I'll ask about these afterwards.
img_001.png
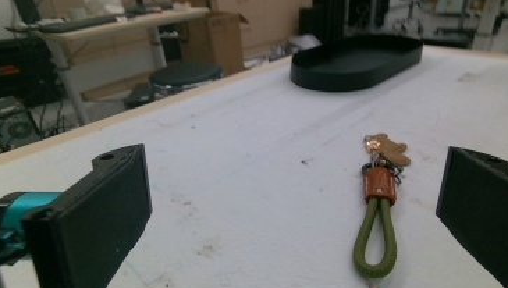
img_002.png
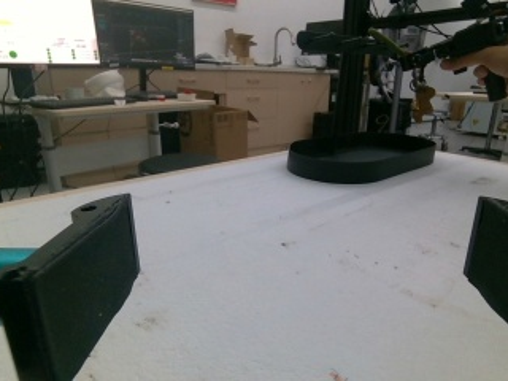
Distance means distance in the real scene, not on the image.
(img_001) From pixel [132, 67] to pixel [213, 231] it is 196.5 cm.
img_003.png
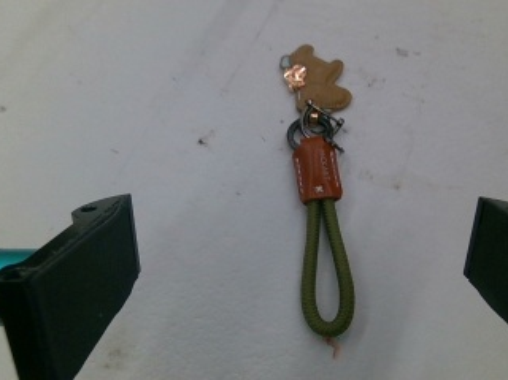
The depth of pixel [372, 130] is 20.8 cm.
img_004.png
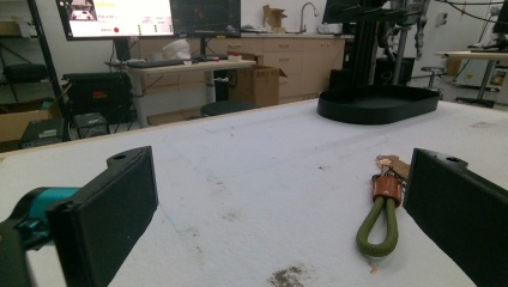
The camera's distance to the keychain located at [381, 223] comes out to 20.1 cm.
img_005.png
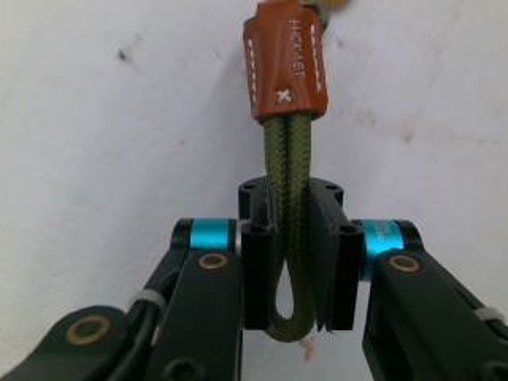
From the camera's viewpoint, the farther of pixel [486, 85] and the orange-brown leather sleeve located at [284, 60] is pixel [486, 85].
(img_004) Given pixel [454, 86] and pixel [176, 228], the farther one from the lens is pixel [454, 86].
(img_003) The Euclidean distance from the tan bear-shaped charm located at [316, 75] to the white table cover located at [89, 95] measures 16.2 cm.
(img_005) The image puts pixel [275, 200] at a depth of 8.4 cm.
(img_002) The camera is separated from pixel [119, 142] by 200.0 cm.
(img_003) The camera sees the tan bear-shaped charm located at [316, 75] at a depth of 22.8 cm.
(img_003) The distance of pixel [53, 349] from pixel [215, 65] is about 22.2 cm.
